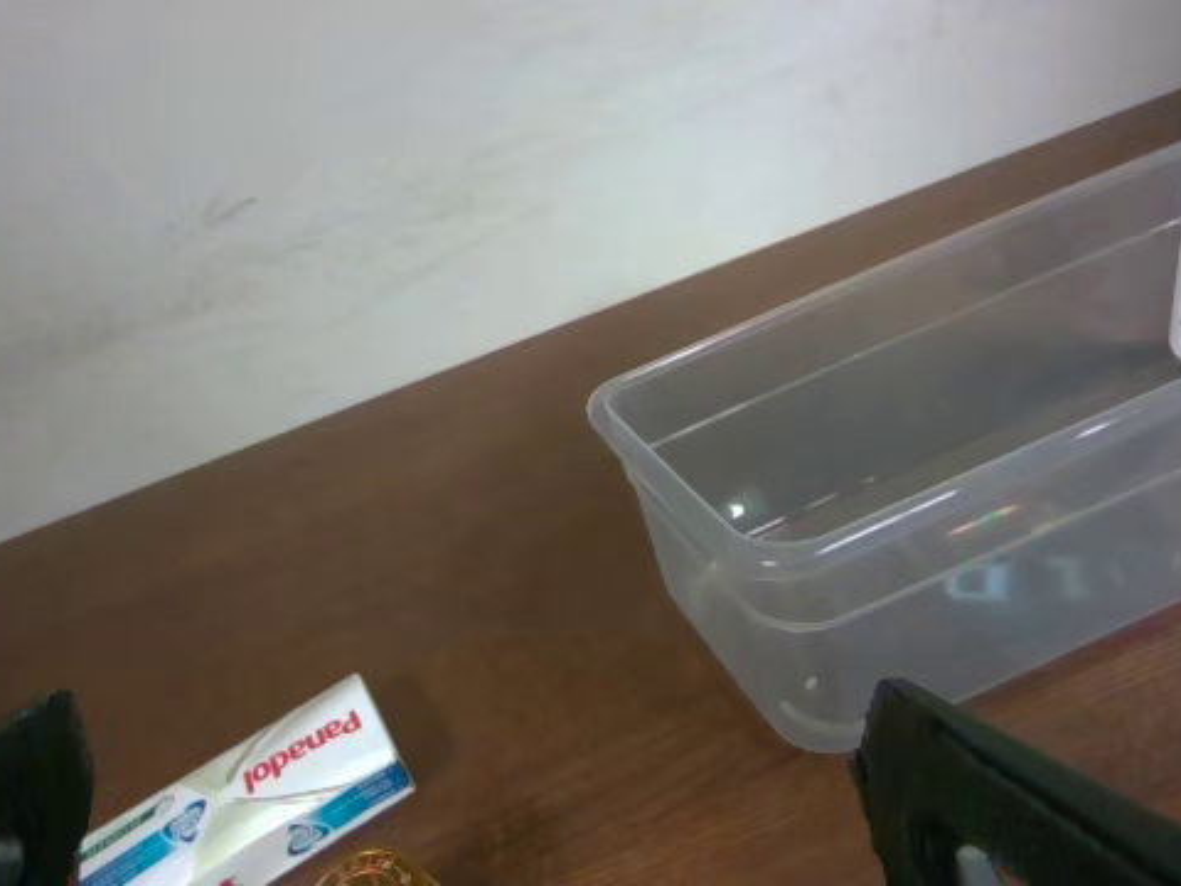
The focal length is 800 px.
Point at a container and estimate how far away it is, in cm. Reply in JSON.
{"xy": [985, 550], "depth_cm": 22.3}
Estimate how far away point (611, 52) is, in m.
0.556
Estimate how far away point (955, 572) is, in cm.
22.3
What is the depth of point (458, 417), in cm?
56.0
